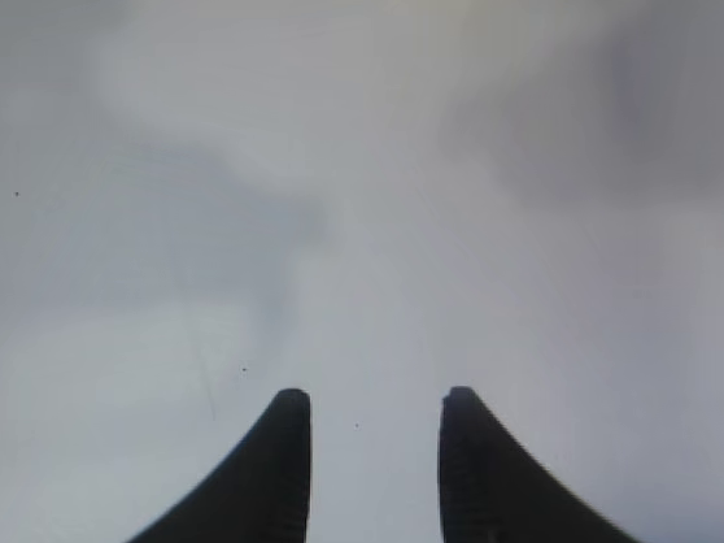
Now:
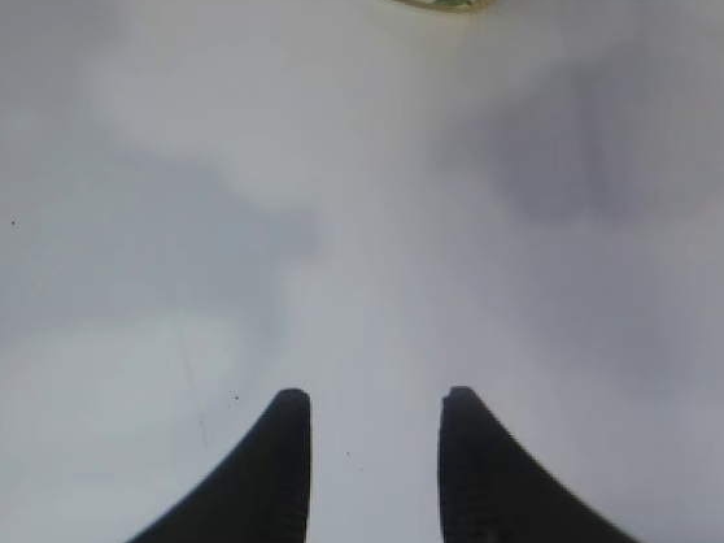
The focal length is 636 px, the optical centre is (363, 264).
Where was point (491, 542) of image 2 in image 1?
on the gripper
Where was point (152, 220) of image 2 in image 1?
[157, 198]
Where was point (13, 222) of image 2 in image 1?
[15, 201]
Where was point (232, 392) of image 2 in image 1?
[241, 374]
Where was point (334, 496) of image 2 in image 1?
[344, 479]
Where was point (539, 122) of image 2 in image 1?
[556, 95]
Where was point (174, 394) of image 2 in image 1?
[182, 375]
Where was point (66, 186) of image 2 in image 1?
[69, 163]
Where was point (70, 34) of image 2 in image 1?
[70, 5]
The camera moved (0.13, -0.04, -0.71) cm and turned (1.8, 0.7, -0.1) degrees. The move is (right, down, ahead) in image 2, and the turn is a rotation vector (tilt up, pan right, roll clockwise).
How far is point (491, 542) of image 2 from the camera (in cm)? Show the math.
In image 1: it moves with the camera, so can't triangulate
Estimated depth ≈ 8.1 cm
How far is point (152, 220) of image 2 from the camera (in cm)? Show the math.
In image 1: (157, 198)
Lens distortion: small
Without the rotation = (157, 198) rotated by (-1.8, -0.7, 0.1) degrees = (149, 218)
Shift in x = 149 - 152 = -3 px, too small to triangulate
Estimated depth ≈ 26.5 cm
